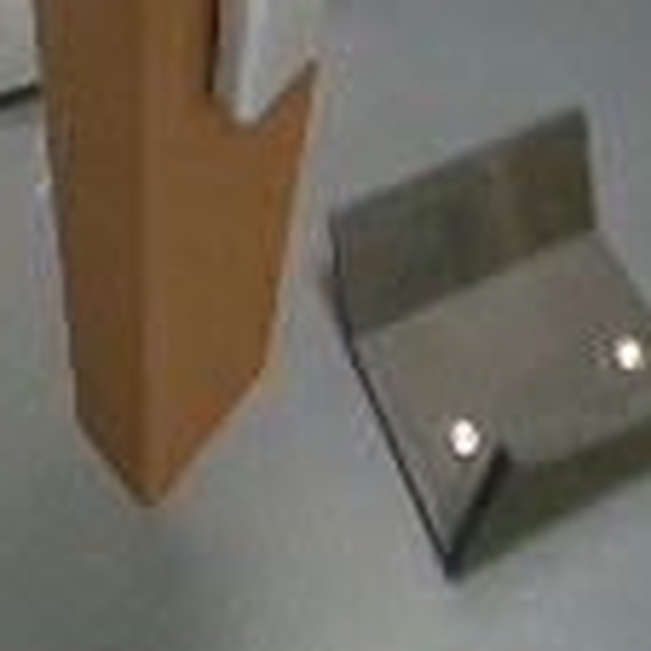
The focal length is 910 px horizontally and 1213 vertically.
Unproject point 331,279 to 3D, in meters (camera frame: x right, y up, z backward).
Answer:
(0.002, 0.015, -0.393)

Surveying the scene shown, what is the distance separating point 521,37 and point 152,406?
1.052 ft

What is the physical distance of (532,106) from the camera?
449mm

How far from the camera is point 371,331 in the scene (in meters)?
0.38

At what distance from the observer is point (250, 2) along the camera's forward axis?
0.13 meters

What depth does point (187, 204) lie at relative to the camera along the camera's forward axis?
16.6 cm

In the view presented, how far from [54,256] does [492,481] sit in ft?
0.63

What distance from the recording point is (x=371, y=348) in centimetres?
37.4

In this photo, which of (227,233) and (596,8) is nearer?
(227,233)

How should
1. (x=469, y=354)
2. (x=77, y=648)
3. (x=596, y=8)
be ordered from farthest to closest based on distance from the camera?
(x=596, y=8) > (x=469, y=354) > (x=77, y=648)

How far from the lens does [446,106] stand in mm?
442

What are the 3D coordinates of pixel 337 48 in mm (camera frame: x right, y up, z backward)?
(6, 103, -448)

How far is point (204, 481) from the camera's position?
34.8cm

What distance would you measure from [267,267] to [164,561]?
14.6 cm

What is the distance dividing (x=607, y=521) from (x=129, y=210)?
0.26 m

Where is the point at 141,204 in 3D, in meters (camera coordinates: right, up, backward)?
(-0.032, 0.016, -0.155)

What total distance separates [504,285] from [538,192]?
0.03 m

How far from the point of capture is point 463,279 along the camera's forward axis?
1.280ft

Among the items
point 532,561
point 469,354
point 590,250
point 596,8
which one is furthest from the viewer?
point 596,8

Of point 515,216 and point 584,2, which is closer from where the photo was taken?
point 515,216

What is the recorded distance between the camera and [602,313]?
396 mm

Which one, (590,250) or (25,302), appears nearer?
(25,302)

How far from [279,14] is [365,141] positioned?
290mm
